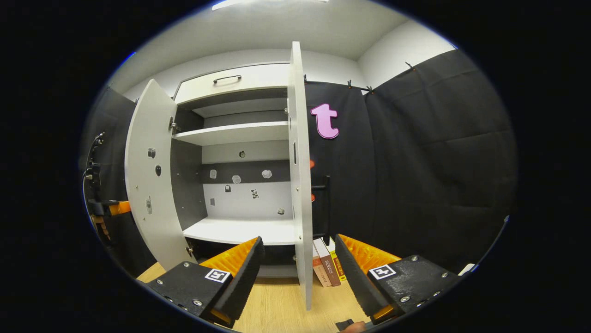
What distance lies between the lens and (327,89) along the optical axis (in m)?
1.356

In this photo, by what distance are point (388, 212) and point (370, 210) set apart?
7.08 inches

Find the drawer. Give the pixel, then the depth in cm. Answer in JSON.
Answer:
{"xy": [231, 81], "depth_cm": 49.2}

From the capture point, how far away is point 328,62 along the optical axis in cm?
158.7

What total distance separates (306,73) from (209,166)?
1690mm

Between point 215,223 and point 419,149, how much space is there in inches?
61.00

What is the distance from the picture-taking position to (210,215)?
804mm

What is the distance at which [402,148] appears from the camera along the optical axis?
41.10 inches

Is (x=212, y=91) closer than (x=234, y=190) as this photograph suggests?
Yes

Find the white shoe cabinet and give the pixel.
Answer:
(235,133)

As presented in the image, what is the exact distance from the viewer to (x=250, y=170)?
831 millimetres

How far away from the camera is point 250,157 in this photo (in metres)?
0.830

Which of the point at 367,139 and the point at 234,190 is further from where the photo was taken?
the point at 367,139

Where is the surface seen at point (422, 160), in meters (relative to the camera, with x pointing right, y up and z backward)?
(1.000, 0.084, -0.861)

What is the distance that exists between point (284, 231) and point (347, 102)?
56.79 inches

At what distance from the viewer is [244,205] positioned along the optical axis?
0.825m

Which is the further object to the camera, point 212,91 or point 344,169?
point 344,169

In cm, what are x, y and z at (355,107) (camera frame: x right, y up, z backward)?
(61.8, 74.7, -133.9)

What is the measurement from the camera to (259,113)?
0.831 m
